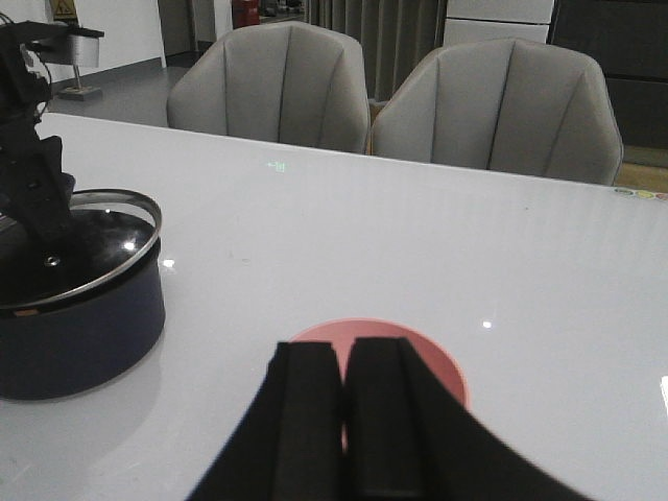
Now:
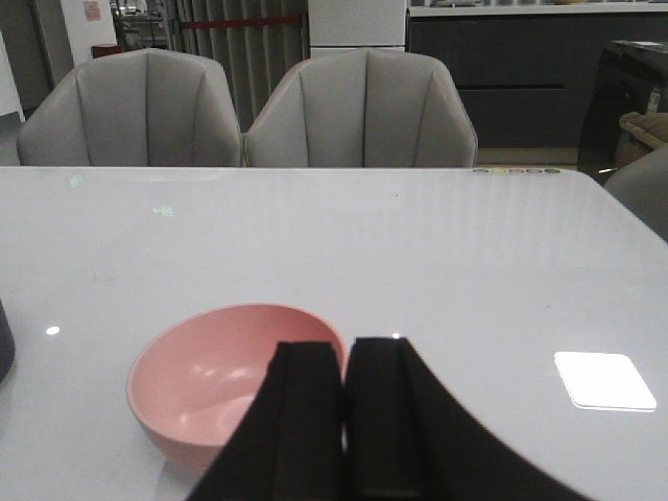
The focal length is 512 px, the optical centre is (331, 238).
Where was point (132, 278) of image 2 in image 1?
[262, 260]
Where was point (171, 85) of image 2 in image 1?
[310, 60]
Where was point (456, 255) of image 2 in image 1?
[585, 288]
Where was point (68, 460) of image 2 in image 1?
[204, 430]
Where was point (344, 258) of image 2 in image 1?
[464, 272]
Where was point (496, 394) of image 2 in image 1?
[612, 455]
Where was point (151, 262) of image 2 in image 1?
[280, 246]
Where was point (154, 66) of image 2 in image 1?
[296, 40]
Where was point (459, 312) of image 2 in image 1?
[582, 355]
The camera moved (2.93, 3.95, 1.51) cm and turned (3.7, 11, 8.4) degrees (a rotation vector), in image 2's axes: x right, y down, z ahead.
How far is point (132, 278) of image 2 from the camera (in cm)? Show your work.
In image 1: (262, 260)
Lens distortion: small
Without the rotation = (262, 260) rotated by (-3.7, -11, -8.4) degrees = (164, 313)
Disparity in y = 313 − 278 = 35 px
Pixels from centre = 313 − 238 = 75 px
Depth = (focal length × move down − pixels from centre × move ahead) / disparity = (512 × 3.95 − 75 × 1.51) / 35 = (2022.4 − 113.25) / 35 = 1909.15 / 35 = 54.5 cm
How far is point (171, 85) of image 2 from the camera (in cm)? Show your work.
In image 1: (310, 60)
Lens distortion: small
Without the rotation = (310, 60) rotated by (-3.7, -11, -8.4) degrees = (187, 104)
Disparity in y = 104 − 85 = 19 px
Pixels from centre = 104 − 238 = -134 px
Depth = (focal length × move down − pixels from centre × move ahead) / disparity = (512 × 3.95 − (-134) × 1.51) / 19 = (2022.4 − (-202.34)) / 19 = 2224.74 / 19 = 117.1 cm
